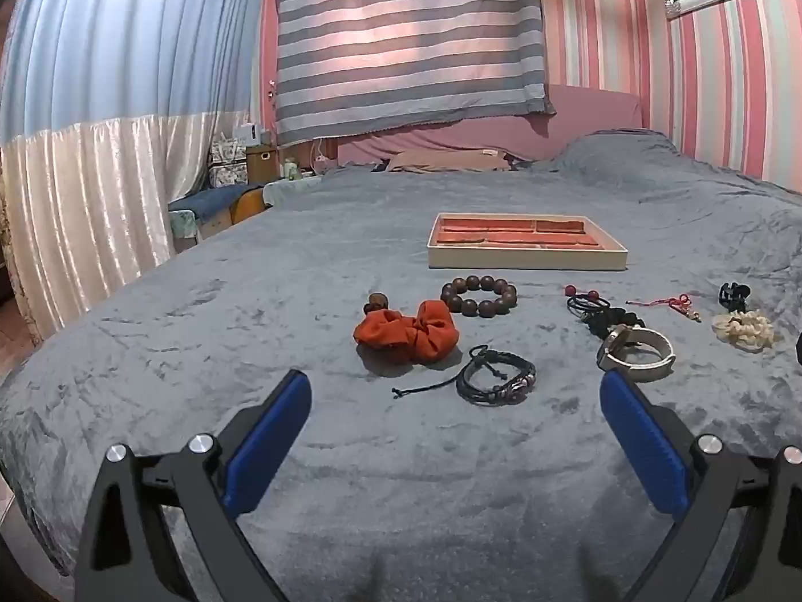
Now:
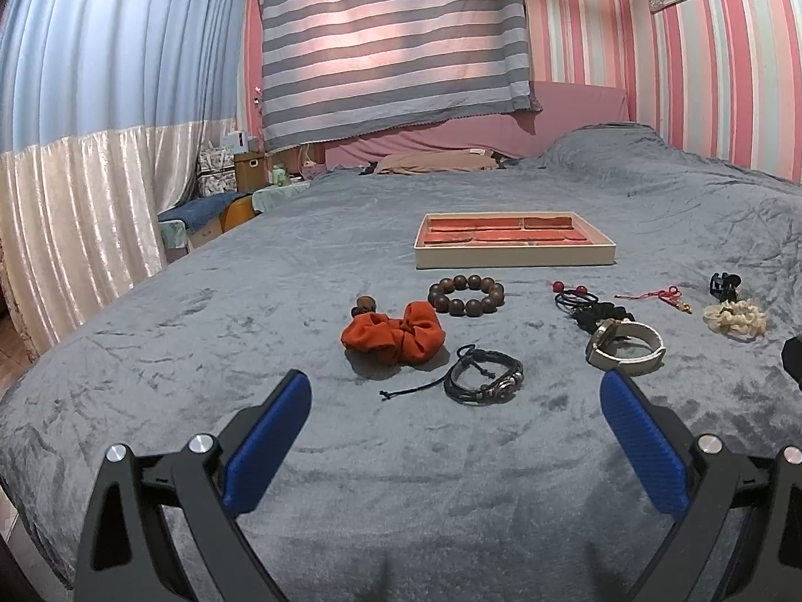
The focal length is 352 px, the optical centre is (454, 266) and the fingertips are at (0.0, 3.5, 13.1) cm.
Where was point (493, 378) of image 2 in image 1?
[505, 379]
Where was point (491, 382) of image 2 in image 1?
[503, 383]
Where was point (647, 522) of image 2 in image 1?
[655, 526]
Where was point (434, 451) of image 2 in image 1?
[446, 450]
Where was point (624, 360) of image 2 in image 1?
[635, 366]
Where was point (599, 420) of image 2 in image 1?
[605, 422]
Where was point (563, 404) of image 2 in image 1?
[574, 407]
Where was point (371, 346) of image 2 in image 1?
[384, 343]
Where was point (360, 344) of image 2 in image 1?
[373, 341]
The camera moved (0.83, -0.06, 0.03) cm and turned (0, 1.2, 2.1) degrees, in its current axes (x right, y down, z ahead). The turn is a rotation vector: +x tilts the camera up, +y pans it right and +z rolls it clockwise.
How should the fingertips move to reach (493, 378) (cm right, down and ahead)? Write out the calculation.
In image 1: (505, 379)
Lens distortion: small
Without the rotation = (505, 379) rotated by (0, -1.2, -2.1) degrees = (502, 377)
Parallax in x = 502 - 493 = 9 px, too small to triangulate
Depth ~ 29.6 cm
Right of the camera ~ 3.4 cm
Down from the camera ~ 9.8 cm
Offset = (right, down, depth) - fingertips = (3.4, 9.8, 29.6) - (0.0, 3.5, 13.1) = (3.4, 6.3, 16.5) cm
Between the fingers? no
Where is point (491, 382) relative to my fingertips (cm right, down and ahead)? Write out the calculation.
In image 1: (503, 383)
Lens distortion: too large to triangulate
Depth ~ 26.7 cm
Right of the camera ~ 3.0 cm
Down from the camera ~ 9.2 cm
Offset = (right, down, depth) - fingertips = (3.0, 9.2, 26.7) - (0.0, 3.5, 13.1) = (3.0, 5.7, 13.6) cm
Between the fingers? no
